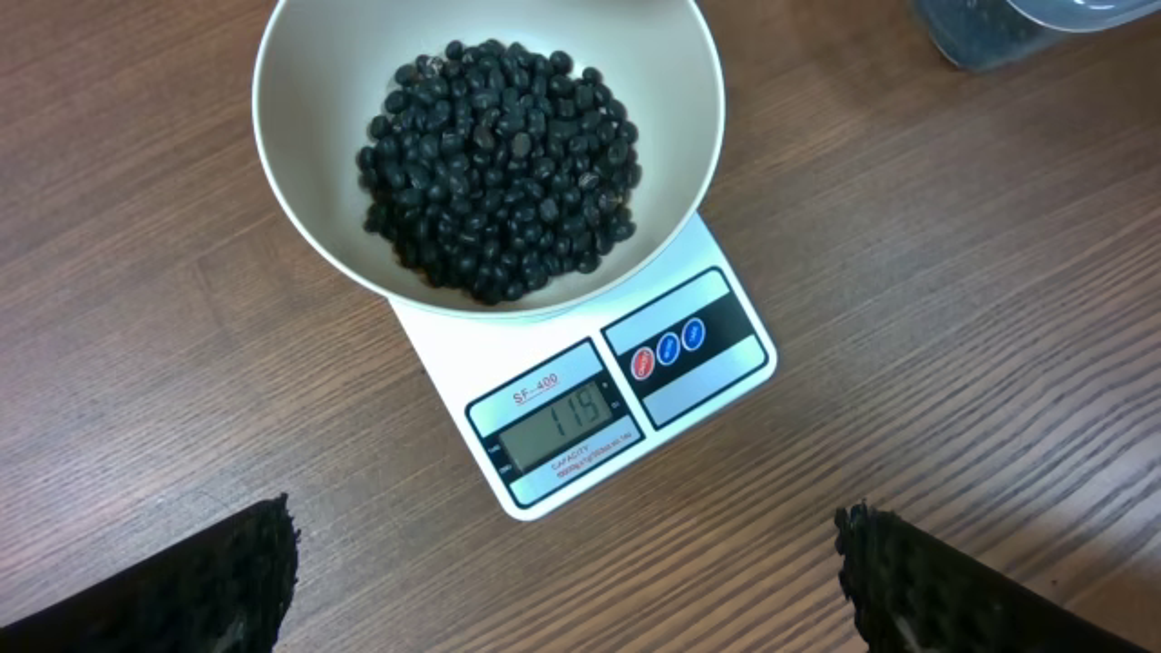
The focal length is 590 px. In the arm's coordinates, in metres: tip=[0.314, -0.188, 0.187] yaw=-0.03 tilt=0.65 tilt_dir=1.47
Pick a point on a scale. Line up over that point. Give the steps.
Scale: pixel (574, 389)
Going straight down, the gripper lands at: (558, 472)
Error right in the picture ≈ 0.006 m
Error up in the picture ≈ 0.038 m
Picture right, in the arm's axes = (cos(yaw), sin(yaw)) = (cos(-0.03), sin(-0.03)) = (1.000, -0.030)
Picture up, in the arm's axes = (-sin(yaw), cos(yaw)) = (0.030, 1.000)
Move = error right × picture right + error up × picture up = 0.006 × (1.000, -0.030) + 0.038 × (0.030, 1.000) = (0.007, 0.038) m
Goal = tip + move = (0.314, -0.188) + (0.007, 0.038) = (0.321, -0.150) m
Distance to move = √(0.007² + 0.038²) = 0.039 m
Lined up to begin with (within 0.02 m)? 0.039 ≥ 0.02, so no
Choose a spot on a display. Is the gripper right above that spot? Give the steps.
Display: pixel (554, 427)
Going straight down, the gripper lands at: (558, 472)
Error right in the picture ≈ -0.003 m
Error up in the picture ≈ 0.021 m
Picture right, in the arm's axes = (cos(yaw), sin(yaw)) = (cos(-0.03), sin(-0.03)) = (1.000, -0.030)
Picture up, in the arm's axes = (-sin(yaw), cos(yaw)) = (0.030, 1.000)
Move = error right × picture right + error up × picture up = -0.003 × (1.000, -0.030) + 0.021 × (0.030, 1.000) = (-0.002, 0.021) m
Goal = tip + move = (0.314, -0.188) + (-0.002, 0.021) = (0.312, -0.167) m
Distance to move = √((-0.002)² + 0.021²) = 0.021 m
Lined up (within 0.02 m)? 0.021 ≥ 0.02, so no
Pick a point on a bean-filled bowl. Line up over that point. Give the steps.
Bean-filled bowl: pixel (490, 133)
Going straight down, the gripper lands at: (558, 472)
Error right in the picture ≈ -0.033 m
Error up in the picture ≈ 0.145 m
Picture right, in the arm's axes = (cos(yaw), sin(yaw)) = (cos(-0.03), sin(-0.03)) = (1.000, -0.030)
Picture up, in the arm's axes = (-sin(yaw), cos(yaw)) = (0.030, 1.000)
Move = error right × picture right + error up × picture up = -0.033 × (1.000, -0.030) + 0.145 × (0.030, 1.000) = (-0.029, 0.146) m
Goal = tip + move = (0.314, -0.188) + (-0.029, 0.146) = (0.285, -0.042) m
Distance to move = √((-0.029)² + 0.146²) = 0.149 m
Lined up to begin with (within 0.02 m)? 0.149 ≥ 0.02, so no
